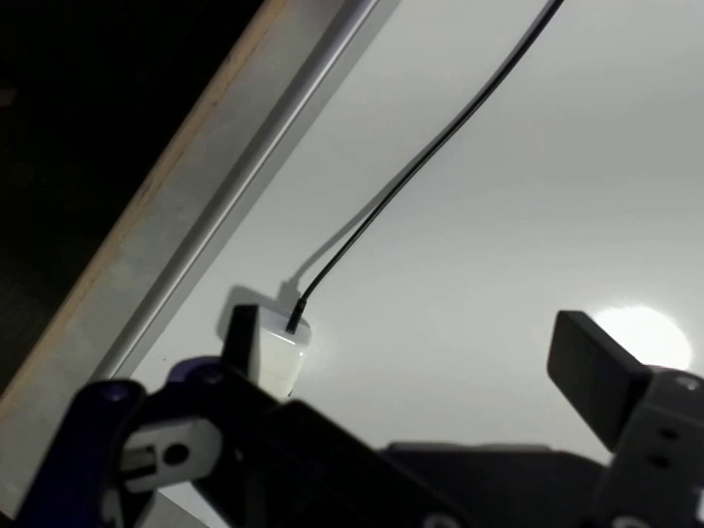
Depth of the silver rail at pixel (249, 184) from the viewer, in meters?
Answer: 0.325
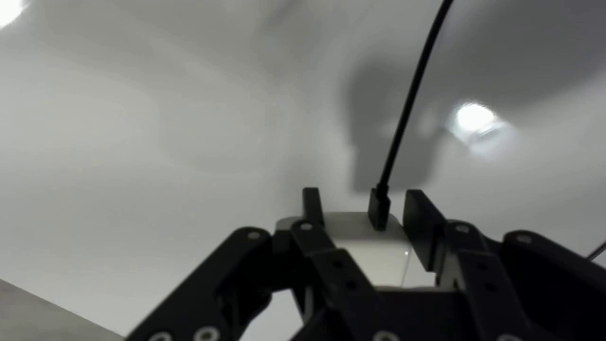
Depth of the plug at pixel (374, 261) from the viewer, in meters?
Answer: 0.159
